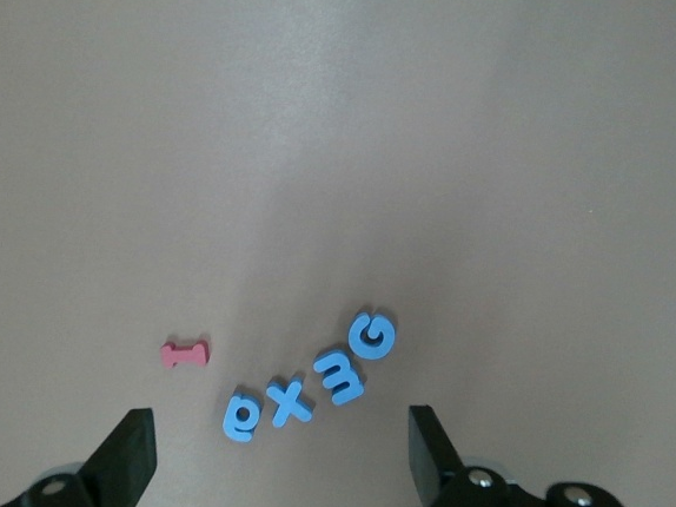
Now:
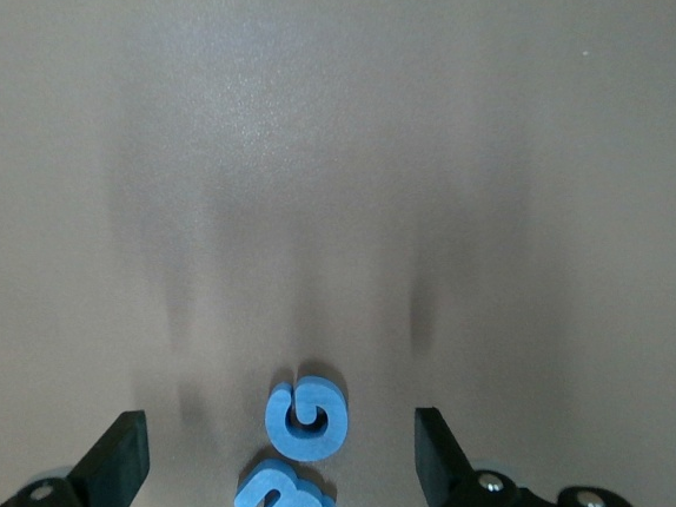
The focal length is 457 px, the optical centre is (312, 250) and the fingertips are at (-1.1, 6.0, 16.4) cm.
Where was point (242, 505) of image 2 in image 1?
[316, 367]
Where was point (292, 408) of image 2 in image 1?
[367, 327]
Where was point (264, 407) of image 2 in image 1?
[351, 321]
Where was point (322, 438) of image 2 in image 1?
[375, 348]
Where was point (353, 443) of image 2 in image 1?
[388, 358]
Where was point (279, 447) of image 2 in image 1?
[351, 344]
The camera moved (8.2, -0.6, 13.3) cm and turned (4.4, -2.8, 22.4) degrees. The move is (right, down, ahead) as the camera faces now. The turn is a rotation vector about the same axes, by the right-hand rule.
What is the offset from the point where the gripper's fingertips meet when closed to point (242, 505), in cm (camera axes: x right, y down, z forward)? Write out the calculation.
Match in image 1: (316, 367)
Lens distortion: small
Corrected for the turn = (316, 367) rotated by (-4.4, 2.8, -22.4) degrees = (391, 390)
Disparity in x = 391 - 242 = 149 px
Pixels from centre = 391 - 312 = 79 px
Depth = (focal length × move right - pixels from centre × move ahead) / disparity = (457 × 8.2 - 79 × 13.3) / 149 = (3747.4 - 1050.7) / 149 = 2696.7 / 149 = 18.1 cm
Right of the camera = (x - centre x) × depth / focal length = (242 - 312) × 18.1 / 457 = -2.8 cm
Down from the camera = (y - centre y) × depth / focal length = (505 - 250) × 18.1 / 457 = 10.1 cm
Offset = (right, down, depth) - fingertips = (-2.8, 10.1, 18.1) - (-1.1, 6.0, 16.4) = (-1.7, 4.1, 1.7) cm
Between the fingers? no
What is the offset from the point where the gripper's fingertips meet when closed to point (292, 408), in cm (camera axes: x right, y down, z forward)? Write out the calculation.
Match in image 1: (367, 327)
Lens distortion: small
Corrected for the turn = (367, 327) rotated by (-4.4, 2.8, -22.4) degrees = (423, 332)
Disparity in x = 423 - 292 = 131 px
Pixels from centre = 423 - 312 = 111 px
Depth = (focal length × move right - pixels from centre × move ahead) / disparity = (457 × 8.2 - 111 × 13.3) / 131 = (3747.4 - 1476.3) / 131 = 2271.1 / 131 = 17.3 cm
Right of the camera = (x - centre x) × depth / focal length = (292 - 312) × 17.3 / 457 = -0.8 cm
Down from the camera = (y - centre y) × depth / focal length = (408 - 250) × 17.3 / 457 = 6.0 cm
Offset = (right, down, depth) - fingertips = (-0.8, 6.0, 17.3) - (-1.1, 6.0, 16.4) = (0.3, 0.0, 0.9) cm
Between the fingers? maybe
